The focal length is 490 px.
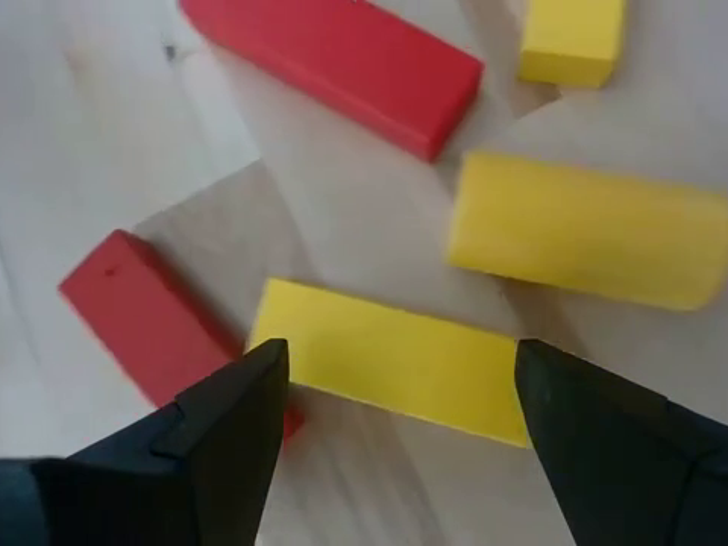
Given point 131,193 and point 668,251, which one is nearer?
point 668,251

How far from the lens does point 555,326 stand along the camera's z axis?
0.436ft

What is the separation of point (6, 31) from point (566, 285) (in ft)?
0.650

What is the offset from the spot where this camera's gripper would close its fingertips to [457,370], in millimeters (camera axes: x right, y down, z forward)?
(13, 4, 11)

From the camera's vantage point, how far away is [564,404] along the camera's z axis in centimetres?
8.5

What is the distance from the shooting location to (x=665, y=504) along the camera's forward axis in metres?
0.062

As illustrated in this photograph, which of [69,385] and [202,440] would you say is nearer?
[202,440]

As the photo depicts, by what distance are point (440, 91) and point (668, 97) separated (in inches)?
2.62

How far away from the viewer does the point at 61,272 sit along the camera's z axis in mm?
150

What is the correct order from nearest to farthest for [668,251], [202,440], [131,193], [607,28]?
[202,440]
[668,251]
[607,28]
[131,193]

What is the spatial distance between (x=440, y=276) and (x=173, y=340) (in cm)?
7.4

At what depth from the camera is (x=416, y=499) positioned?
0.129 m

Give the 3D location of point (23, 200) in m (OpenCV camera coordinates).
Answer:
(-0.110, -0.023, 0.156)

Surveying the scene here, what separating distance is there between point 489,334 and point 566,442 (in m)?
0.039

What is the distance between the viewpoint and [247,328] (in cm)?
14.1

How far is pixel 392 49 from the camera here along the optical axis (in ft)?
0.446

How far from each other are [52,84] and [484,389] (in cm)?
16.7

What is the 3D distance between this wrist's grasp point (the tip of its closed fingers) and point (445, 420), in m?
0.021

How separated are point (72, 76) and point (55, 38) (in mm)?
16

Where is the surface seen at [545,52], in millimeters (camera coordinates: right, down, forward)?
(48, -59, 132)

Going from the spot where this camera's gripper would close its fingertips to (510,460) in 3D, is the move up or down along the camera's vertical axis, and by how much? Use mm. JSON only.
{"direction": "down", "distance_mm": 29}

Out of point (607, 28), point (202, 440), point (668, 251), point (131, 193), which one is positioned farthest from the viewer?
point (131, 193)

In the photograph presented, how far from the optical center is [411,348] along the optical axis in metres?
0.122

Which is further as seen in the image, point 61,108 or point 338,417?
point 61,108

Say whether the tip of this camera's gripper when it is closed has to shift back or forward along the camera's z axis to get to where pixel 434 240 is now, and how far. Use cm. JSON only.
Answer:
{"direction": "forward", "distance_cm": 3.1}

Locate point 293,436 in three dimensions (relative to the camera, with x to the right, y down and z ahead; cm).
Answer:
(-1.9, 4.5, 13.5)

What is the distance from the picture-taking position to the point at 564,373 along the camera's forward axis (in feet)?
0.282
